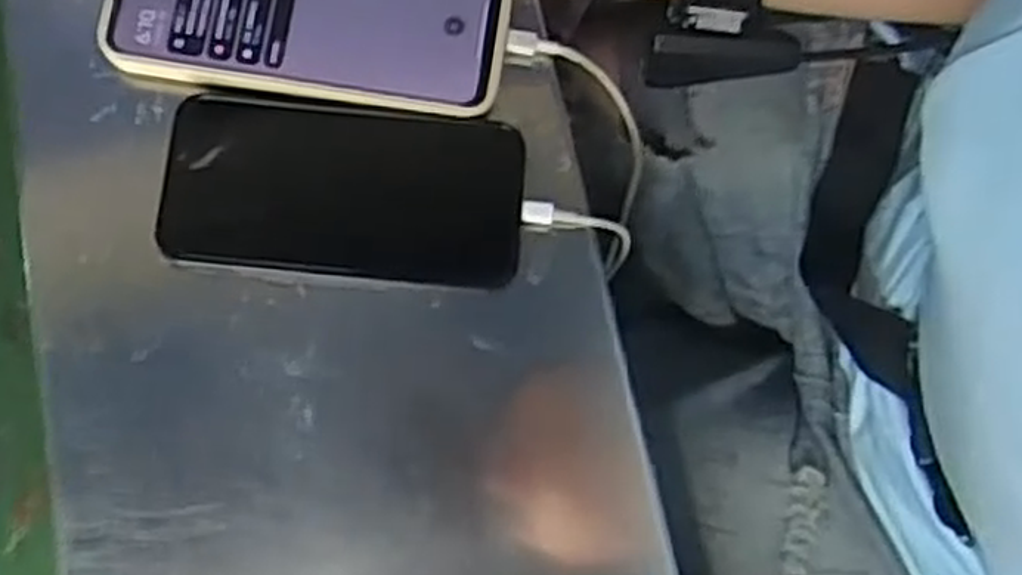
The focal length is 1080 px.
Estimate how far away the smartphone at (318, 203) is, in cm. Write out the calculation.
Opposite edges: (163, 177), (521, 208)
True span across the view ≈ 15.1 cm
Span in the image = √((521 − 163)² + (208 − 177)²) = 359 px
Depth = focal length × true span ÷ span in the image = 1080 × 15.1 ÷ 359 = 45.4 cm
